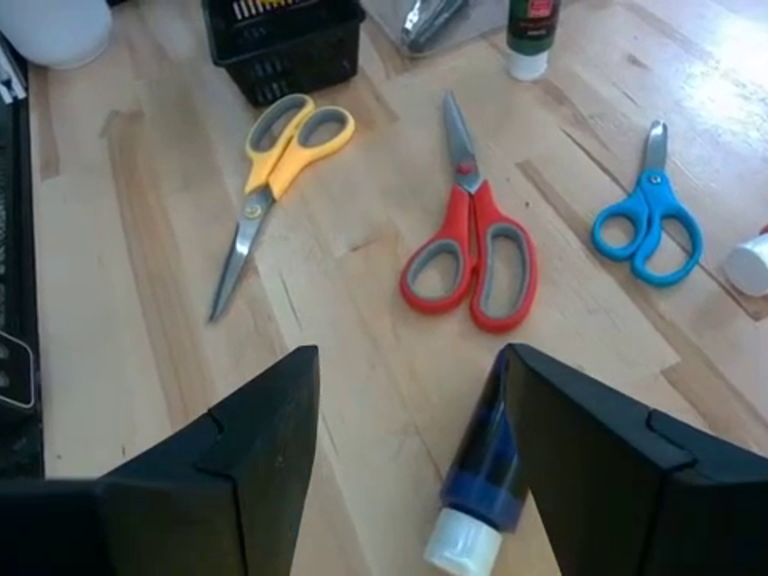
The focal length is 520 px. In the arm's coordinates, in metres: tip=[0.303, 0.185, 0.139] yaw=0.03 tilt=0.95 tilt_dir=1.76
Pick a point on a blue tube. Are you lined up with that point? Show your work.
Blue tube: at (487, 466)
Where the gripper would land if lowered vertically: (464, 491)
Gap right in the image ≈ 0.010 m
Gap up in the image ≈ 0.009 m
Image right, in the arm's axes = (cos(yaw), sin(yaw)) = (cos(0.03), sin(0.03)) = (1.000, 0.030)
Image up, in the arm's axes = (-sin(yaw), cos(yaw)) = (-0.030, 1.000)
Move = gap right * image right + gap up * image up = 0.010 * (1.000, 0.030) + 0.009 * (-0.030, 1.000) = (0.010, 0.009) m
Target = tip + move = (0.303, 0.185) + (0.010, 0.009) = (0.313, 0.194) m
Distance to move = sqrt(0.010^2 + 0.009^2) = 0.013 m
Lined up (within 0.02 m)? 0.013 < 0.02, so yes
